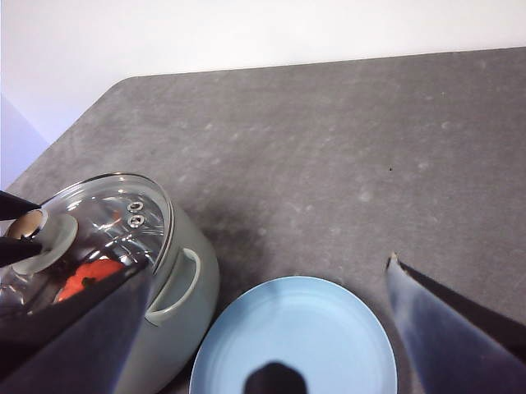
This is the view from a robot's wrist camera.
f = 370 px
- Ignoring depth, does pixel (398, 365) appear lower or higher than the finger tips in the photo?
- Lower
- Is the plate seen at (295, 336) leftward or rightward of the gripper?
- Right
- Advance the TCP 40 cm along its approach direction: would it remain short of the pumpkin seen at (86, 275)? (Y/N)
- N
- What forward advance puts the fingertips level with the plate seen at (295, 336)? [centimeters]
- 20 cm
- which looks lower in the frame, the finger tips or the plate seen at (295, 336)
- The plate seen at (295, 336)
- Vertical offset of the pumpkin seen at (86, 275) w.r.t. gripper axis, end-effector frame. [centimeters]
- Down: 15 cm
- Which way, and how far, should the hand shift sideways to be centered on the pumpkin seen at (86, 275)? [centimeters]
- Left: 20 cm
